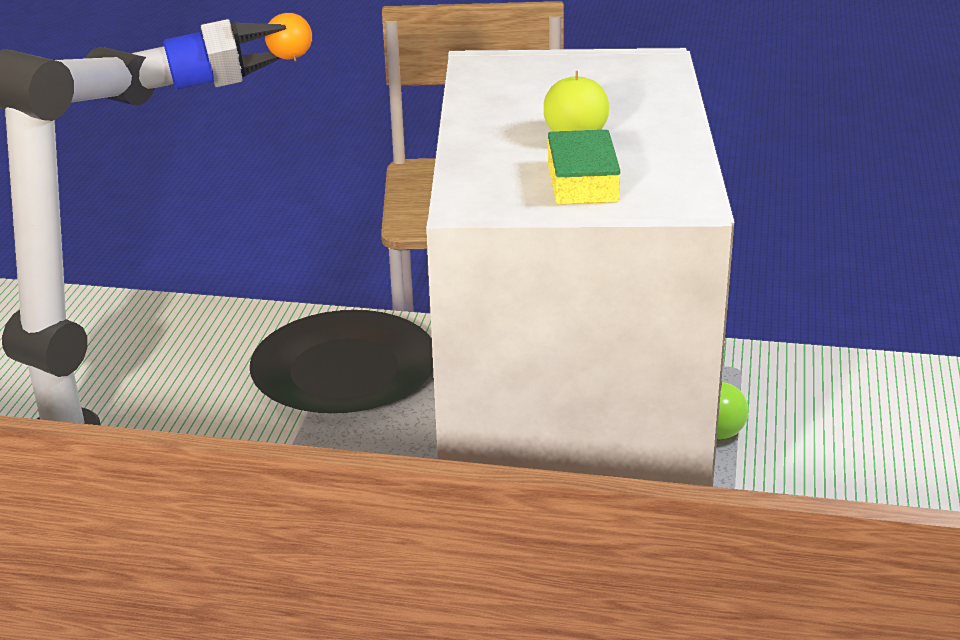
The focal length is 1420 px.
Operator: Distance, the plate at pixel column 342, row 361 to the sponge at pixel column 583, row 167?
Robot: Approximately 0.66 metres.
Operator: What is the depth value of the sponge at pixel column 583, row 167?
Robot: It's 1.43 metres away.
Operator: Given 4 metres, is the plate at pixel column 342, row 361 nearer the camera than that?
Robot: yes
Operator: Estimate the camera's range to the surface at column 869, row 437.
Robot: 1.81 metres.
